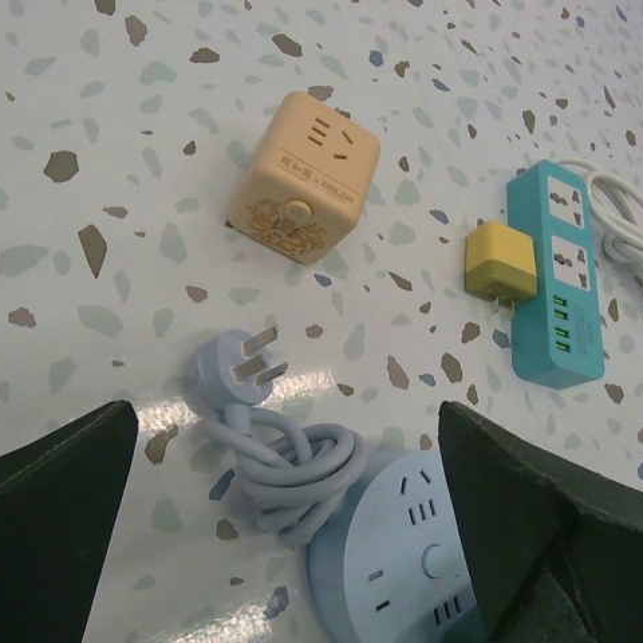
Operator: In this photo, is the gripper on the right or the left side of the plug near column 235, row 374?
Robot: Right.
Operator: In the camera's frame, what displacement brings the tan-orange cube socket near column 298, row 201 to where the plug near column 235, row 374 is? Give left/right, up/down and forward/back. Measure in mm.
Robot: Left by 28mm, down by 79mm and back by 12mm.
